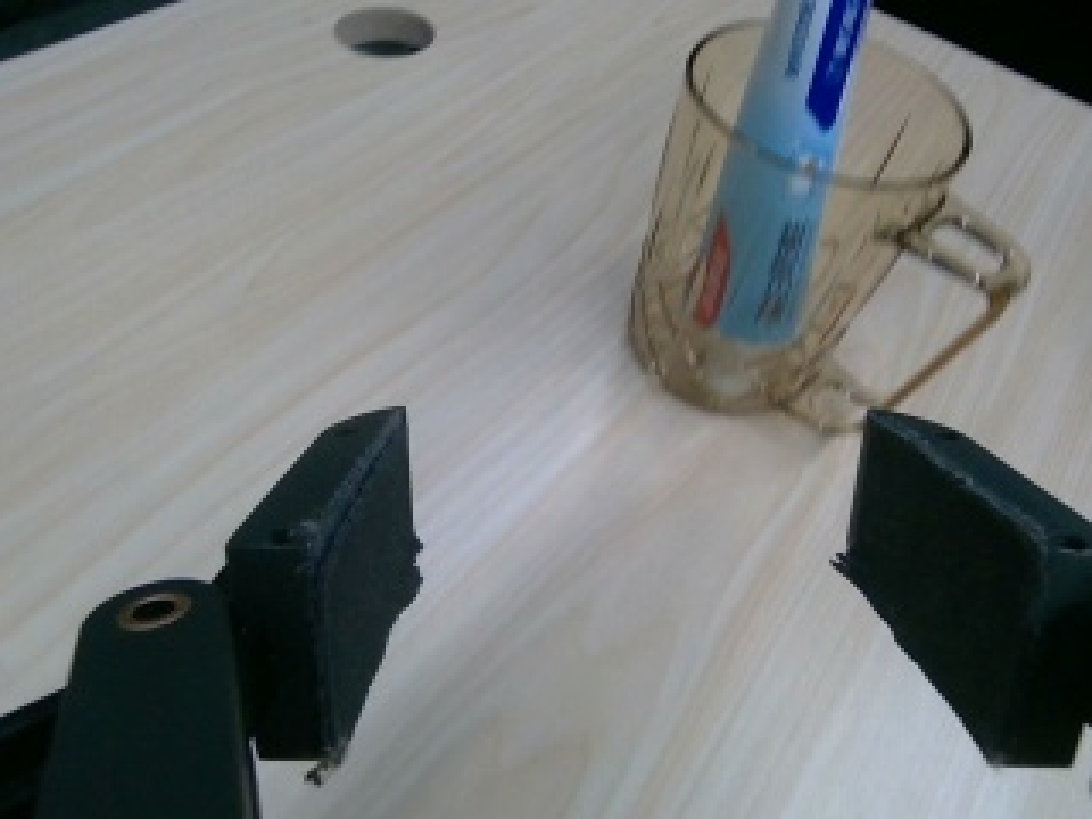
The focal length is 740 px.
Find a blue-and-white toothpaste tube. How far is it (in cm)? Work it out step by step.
Location: (759, 250)
Opposite edges: (722, 181), (822, 203)
Size in the image = √((822 - 722)² + (203 - 181)²) = 102 px
Real size ≈ 2.5 cm
Distance = focal length × real size / size in the image = 740 × 2.5 / 102 = 18.1 cm
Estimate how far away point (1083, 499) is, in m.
0.259
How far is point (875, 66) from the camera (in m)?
0.214
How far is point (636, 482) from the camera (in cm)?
23.6
